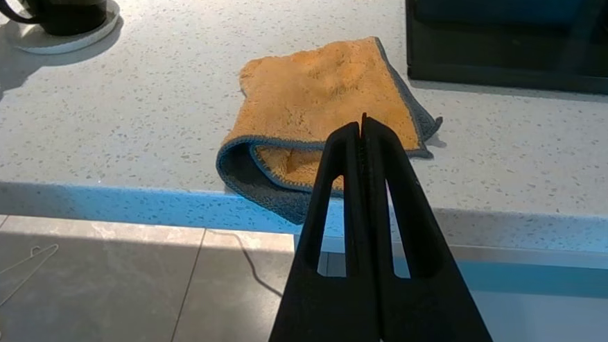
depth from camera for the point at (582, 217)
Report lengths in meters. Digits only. 0.277
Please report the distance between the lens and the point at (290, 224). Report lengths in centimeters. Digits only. 30.1
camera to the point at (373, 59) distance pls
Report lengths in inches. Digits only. 14.9
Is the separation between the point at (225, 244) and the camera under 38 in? No
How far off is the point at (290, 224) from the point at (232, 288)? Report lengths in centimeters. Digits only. 96.6
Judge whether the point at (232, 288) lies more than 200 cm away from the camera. No
